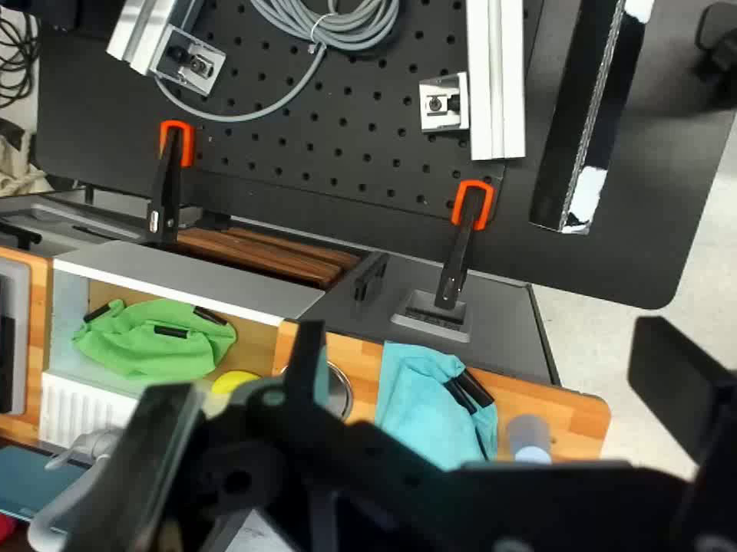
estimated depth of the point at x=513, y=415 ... 640 millimeters
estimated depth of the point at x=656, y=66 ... 445 millimeters
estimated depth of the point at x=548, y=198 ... 478 millimeters
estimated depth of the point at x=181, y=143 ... 531 millimeters
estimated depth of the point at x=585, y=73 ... 443 millimeters
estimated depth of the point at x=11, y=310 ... 793 millimeters
